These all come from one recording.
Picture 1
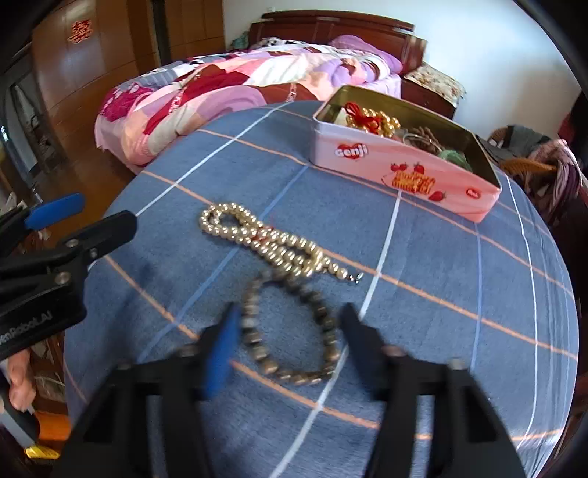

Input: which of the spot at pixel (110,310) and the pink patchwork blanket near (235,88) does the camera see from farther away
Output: the pink patchwork blanket near (235,88)
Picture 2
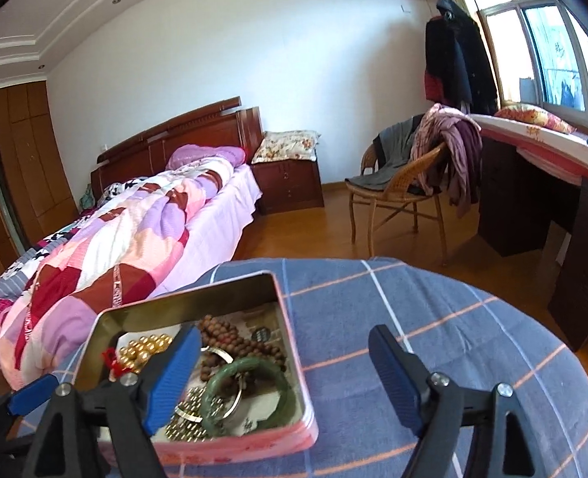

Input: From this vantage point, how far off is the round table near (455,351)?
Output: about 15.6 centimeters
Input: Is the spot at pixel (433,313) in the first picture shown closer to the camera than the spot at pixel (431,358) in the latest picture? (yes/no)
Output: yes
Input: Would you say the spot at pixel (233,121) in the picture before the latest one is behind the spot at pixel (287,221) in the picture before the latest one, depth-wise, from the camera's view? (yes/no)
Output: yes
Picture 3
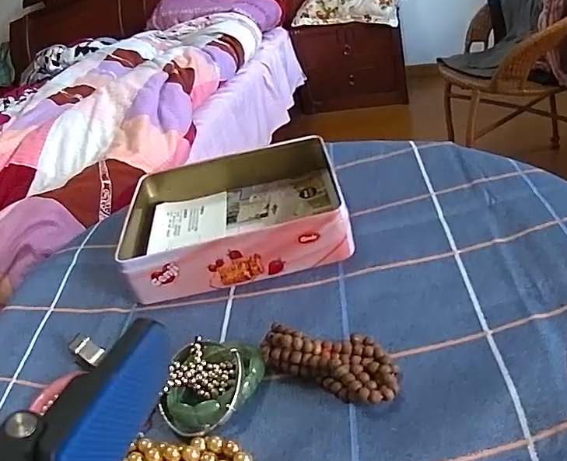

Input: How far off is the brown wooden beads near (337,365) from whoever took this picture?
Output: about 27.3 centimeters
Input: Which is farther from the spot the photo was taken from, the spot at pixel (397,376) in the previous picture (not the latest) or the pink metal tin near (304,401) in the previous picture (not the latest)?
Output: the pink metal tin near (304,401) in the previous picture (not the latest)
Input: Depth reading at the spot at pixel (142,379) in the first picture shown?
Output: about 5.7 centimeters
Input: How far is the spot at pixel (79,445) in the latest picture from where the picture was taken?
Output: about 7.4 centimeters
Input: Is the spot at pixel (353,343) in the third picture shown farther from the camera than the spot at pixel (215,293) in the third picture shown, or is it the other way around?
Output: the spot at pixel (215,293) in the third picture shown
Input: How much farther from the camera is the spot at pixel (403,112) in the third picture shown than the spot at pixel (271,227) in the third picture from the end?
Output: 200.6 centimeters
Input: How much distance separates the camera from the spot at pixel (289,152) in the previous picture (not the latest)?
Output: about 191.1 centimeters
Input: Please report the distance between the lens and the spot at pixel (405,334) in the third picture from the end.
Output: about 11.4 centimeters
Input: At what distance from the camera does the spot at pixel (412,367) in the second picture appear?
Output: about 7.4 centimeters
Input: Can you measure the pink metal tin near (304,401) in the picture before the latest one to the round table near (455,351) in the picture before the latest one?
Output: about 12.9 centimeters
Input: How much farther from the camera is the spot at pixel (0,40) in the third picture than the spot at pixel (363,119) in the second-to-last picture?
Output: 76.1 centimeters
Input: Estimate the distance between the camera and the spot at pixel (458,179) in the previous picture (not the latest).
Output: about 80.3 centimeters
